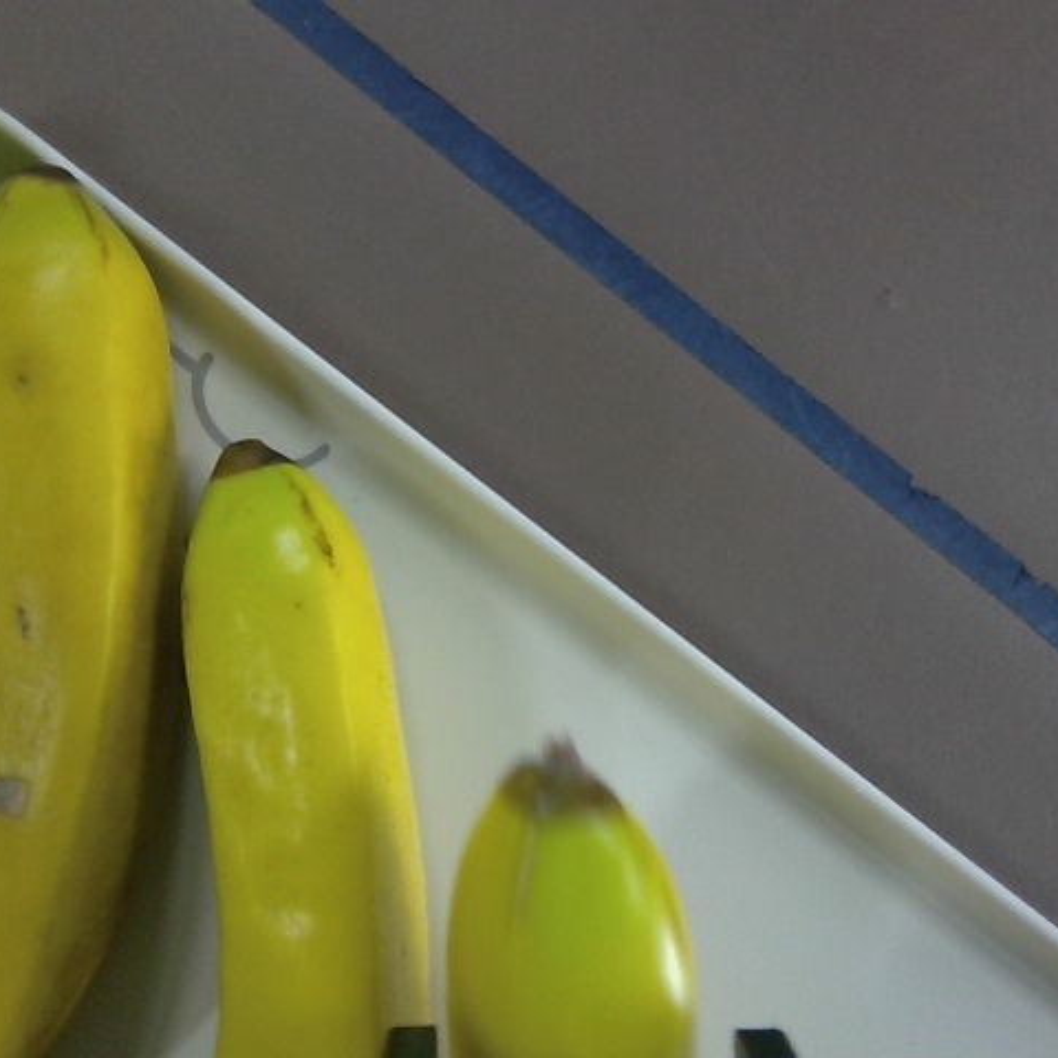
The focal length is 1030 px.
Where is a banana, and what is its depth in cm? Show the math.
Pixel: (322, 904)
Edges: (202, 757), (402, 741)
Apparent span = sqrt((402 - 202)^2 + (757 - 741)^2) = 201 px
Real span: about 3.5 cm
Distance from the camera = focal length * real span / apparent span = 1030 * 3.5 / 201 = 17.9 cm
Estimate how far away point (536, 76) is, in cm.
21.8
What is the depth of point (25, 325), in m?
0.168
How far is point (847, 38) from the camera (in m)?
0.225
